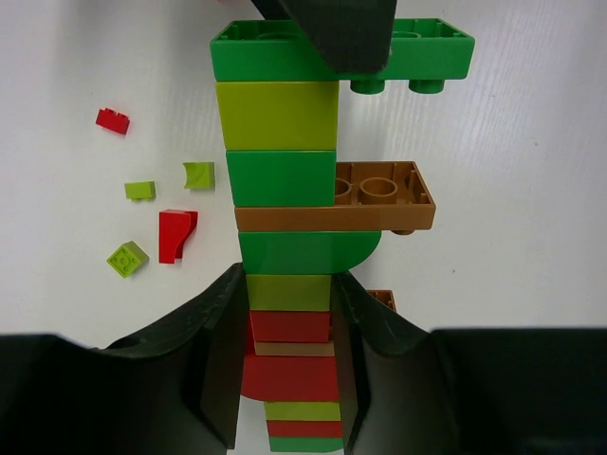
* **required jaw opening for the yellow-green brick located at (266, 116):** 1.8 cm
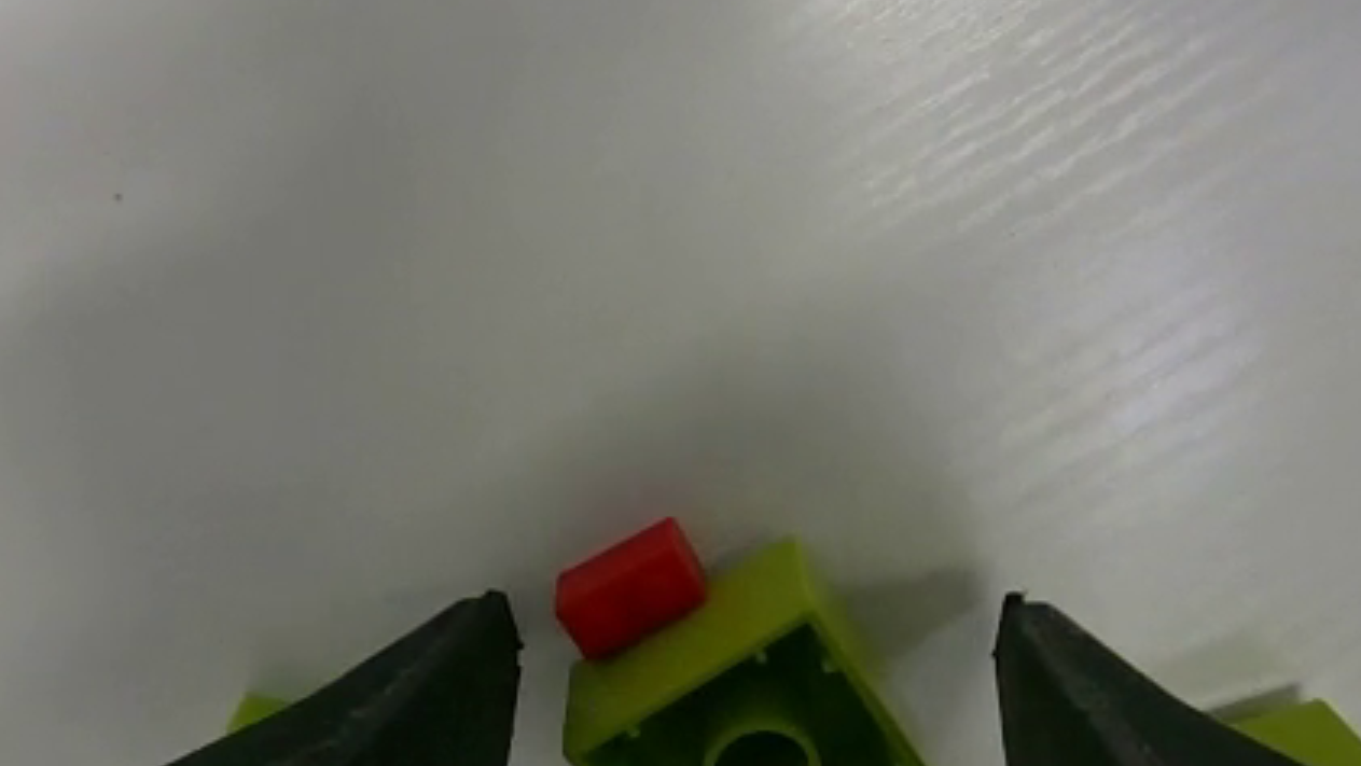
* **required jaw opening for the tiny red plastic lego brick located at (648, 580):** 1.1 cm
